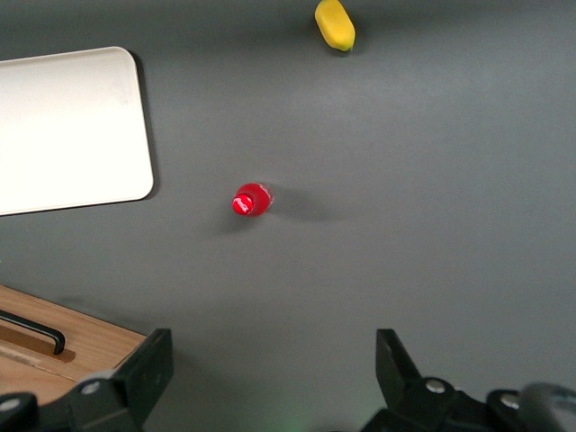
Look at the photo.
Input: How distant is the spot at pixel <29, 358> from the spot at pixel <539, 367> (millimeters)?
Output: Roughly 876mm.
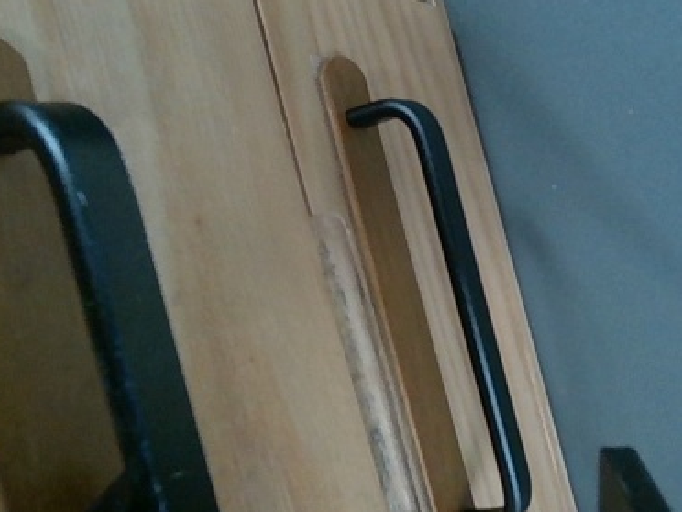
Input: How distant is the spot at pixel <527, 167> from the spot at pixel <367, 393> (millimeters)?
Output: Roughly 176mm.
